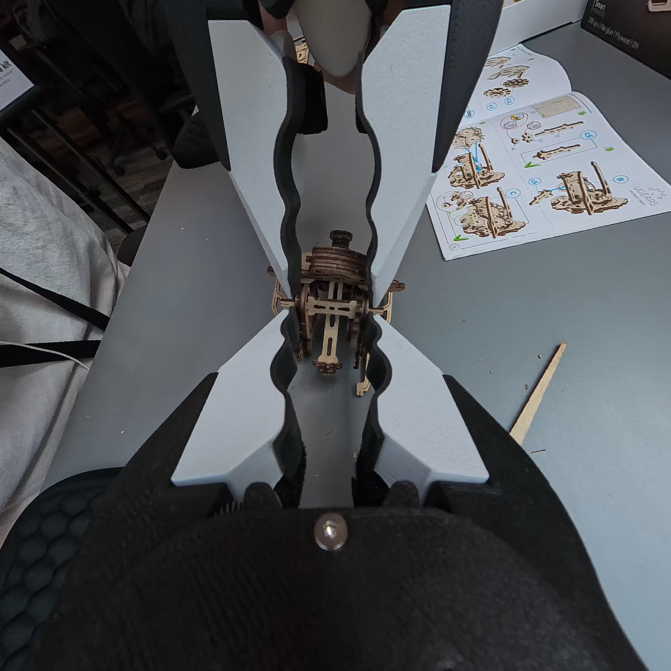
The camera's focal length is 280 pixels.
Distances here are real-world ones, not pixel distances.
| dist the point at (59, 351) to the point at (601, 435) | 0.36 meters. |
| dist the point at (322, 521) to the point at (58, 477) | 0.25 meters. |
| dist the point at (630, 323) to the point at (223, 246) | 0.31 meters. |
| the point at (223, 246) vs the point at (601, 435) nearer | The point at (601, 435). |
| depth to the point at (451, 167) | 0.24 meters. |
| which nearer the point at (59, 351) vs the point at (630, 323) | The point at (630, 323). |
| measured depth of the point at (322, 521) | 0.05 meters. |
| depth of the point at (58, 477) | 0.20 meters. |
